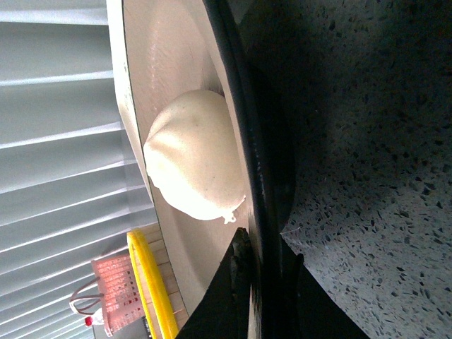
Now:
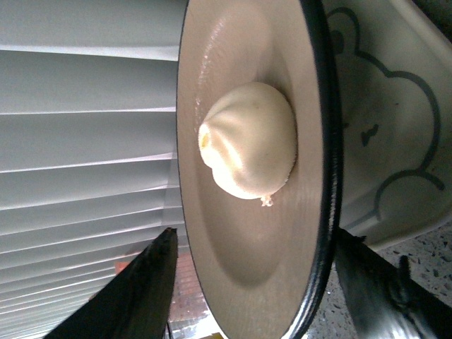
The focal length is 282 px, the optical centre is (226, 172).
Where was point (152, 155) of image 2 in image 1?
[101, 125]
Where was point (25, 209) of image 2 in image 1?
out of view
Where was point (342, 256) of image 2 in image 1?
on the gripper
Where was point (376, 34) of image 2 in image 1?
out of view
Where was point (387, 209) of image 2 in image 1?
out of view
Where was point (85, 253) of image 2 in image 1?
[58, 257]
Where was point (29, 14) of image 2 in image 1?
out of view
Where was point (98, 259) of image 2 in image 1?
[73, 264]
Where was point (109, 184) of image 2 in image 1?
[67, 164]
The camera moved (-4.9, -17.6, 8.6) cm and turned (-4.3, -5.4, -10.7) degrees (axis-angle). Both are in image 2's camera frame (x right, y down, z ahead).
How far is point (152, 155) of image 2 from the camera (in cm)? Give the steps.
In image 1: (101, 125)
Lens distortion: small
Corrected for the turn = (101, 125) rotated by (4.3, 5.4, 10.7) degrees = (142, 85)
Parallax in y = 85 - 155 = -70 px
Pixels from centre = 85 - 172 = -87 px
Depth = (focal length × move down - pixels from centre × move ahead) / parallax = (282 × (-17.6) - (-87) × 8.6) / (-70) = (-4963.2 - (-748.2)) / (-70) = -4215 / (-70) = 60.2 cm
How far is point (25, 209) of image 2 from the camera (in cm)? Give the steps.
In image 1: out of view, so can't triangulate
Depth ≈ 69.9 cm
